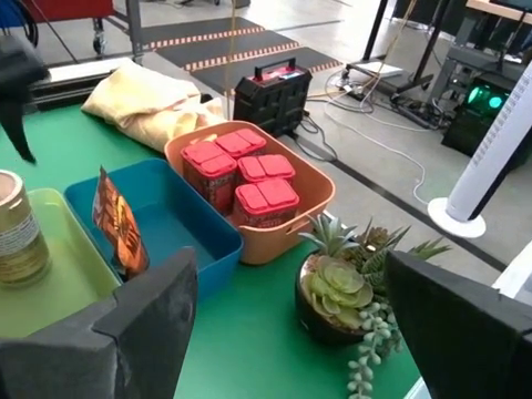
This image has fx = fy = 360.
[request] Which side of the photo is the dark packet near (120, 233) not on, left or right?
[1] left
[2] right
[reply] 2
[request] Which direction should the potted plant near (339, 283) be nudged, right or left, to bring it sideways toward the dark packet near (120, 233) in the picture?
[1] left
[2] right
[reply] 1
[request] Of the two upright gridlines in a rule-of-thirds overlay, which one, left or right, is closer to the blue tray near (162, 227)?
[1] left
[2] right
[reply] 1
